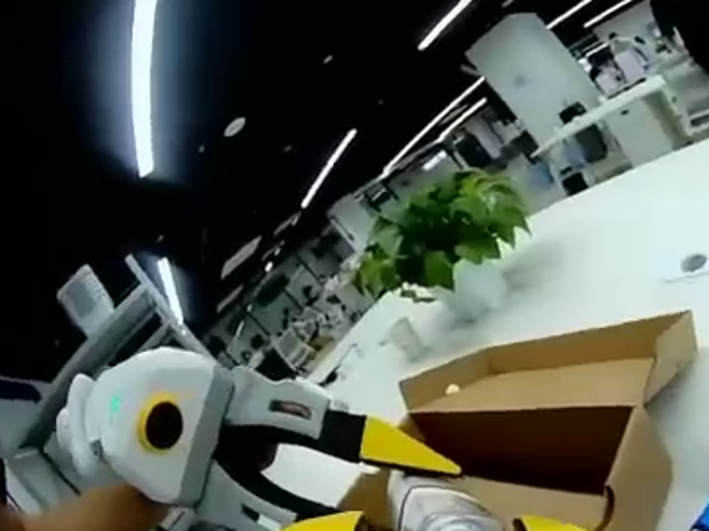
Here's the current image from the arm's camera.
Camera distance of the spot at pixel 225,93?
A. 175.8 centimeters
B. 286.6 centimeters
B. 286.6 centimeters
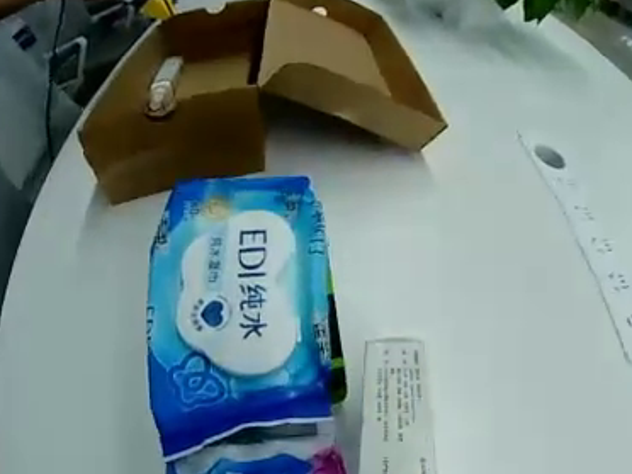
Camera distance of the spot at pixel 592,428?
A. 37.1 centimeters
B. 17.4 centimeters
B. 17.4 centimeters
